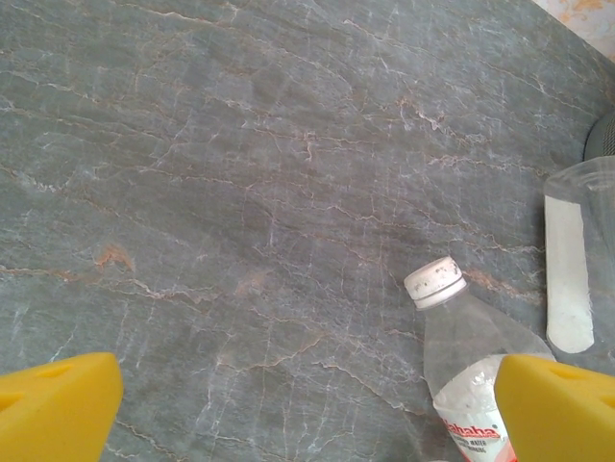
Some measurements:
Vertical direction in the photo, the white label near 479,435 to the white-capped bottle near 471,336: up.
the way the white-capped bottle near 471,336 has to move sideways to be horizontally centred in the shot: left.
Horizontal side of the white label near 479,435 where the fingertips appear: left
